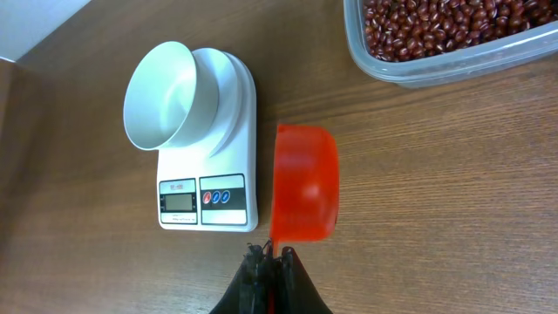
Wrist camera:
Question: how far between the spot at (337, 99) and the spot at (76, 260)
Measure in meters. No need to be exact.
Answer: 0.52

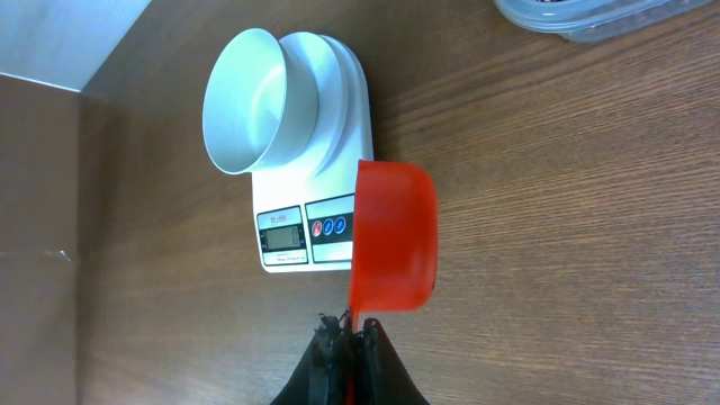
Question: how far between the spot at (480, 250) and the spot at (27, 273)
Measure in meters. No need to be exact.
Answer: 0.97

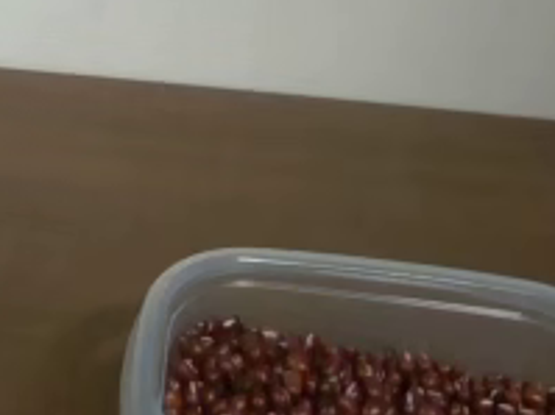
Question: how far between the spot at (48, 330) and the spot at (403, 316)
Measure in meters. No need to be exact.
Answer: 0.15

